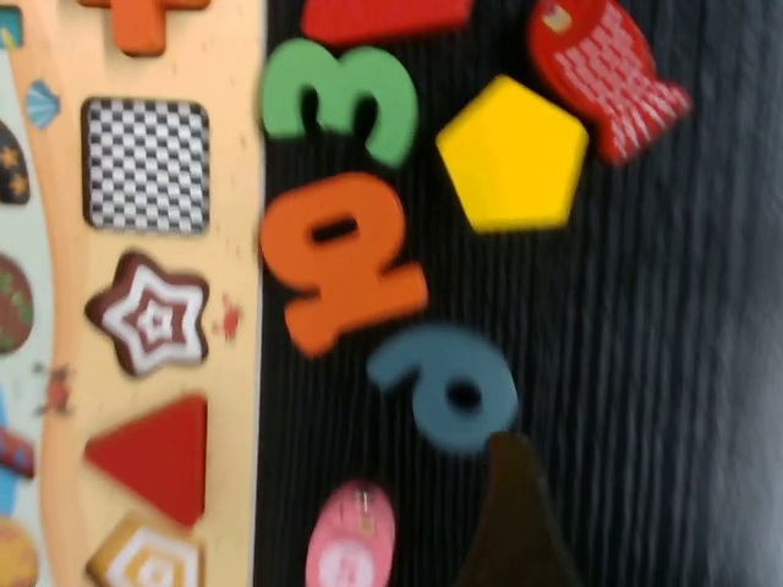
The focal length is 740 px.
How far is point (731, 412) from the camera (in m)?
0.182
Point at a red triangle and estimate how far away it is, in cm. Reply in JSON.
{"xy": [155, 453], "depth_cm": 19.4}
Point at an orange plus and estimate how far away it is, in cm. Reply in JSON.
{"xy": [137, 18], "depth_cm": 17.5}
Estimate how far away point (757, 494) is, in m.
0.185
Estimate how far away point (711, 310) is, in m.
0.179
